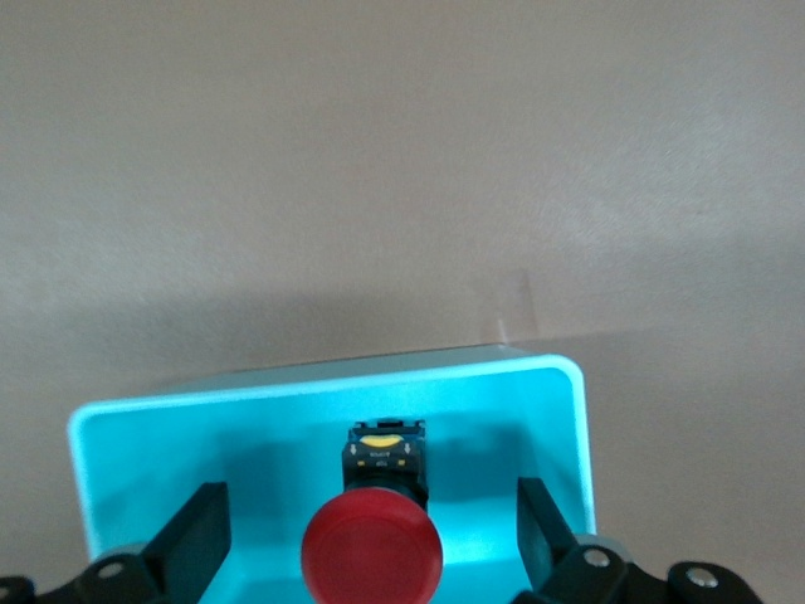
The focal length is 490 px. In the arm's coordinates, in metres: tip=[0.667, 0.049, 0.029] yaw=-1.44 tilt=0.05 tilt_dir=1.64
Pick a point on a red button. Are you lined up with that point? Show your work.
Red button: at (370, 546)
Going straight down, the gripper lands at: (375, 491)
Gap right in the image: about 0.003 m
Gap up in the image: about 0.006 m (as if seen from straight overhead; perspective puts the point's pixel below the landing spot)
Image right, in the arm's axes = (cos(yaw), sin(yaw)) = (cos(-1.44), sin(-1.44)) = (0.130, -0.991)
Image up, in the arm's axes = (-sin(yaw), cos(yaw)) = (0.991, 0.130)
Move = gap right * image right + gap up * image up = 0.003 * (0.130, -0.991) + 0.006 * (0.991, 0.130) = (0.006, -0.002) m
Goal = tip + move = (0.667, 0.049) + (0.006, -0.002) = (0.673, 0.047) m
Distance to move = sqrt(0.006^2 + (-0.002)^2) = 0.006 m
Lined up (within 0.02 m)? 0.006 < 0.02, so yes
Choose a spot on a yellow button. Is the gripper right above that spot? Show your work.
Yellow button: at (372, 441)
Going straight down, the gripper lands at: (375, 491)
Gap right in the image: about 0.001 m
Gap up in the image: about 0.023 m
Image right, in the arm's axes = (cos(yaw), sin(yaw)) = (cos(-1.44), sin(-1.44)) = (0.130, -0.991)
Image up, in the arm's axes = (-sin(yaw), cos(yaw)) = (0.991, 0.130)
Move = gap right * image right + gap up * image up = 0.001 * (0.130, -0.991) + 0.023 * (0.991, 0.130) = (0.023, 0.002) m
Goal = tip + move = (0.667, 0.049) + (0.023, 0.002) = (0.690, 0.051) m
Distance to move = sqrt(0.023^2 + 0.002^2) = 0.023 m
Lined up (within 0.02 m)? 0.023 >= 0.02, so no
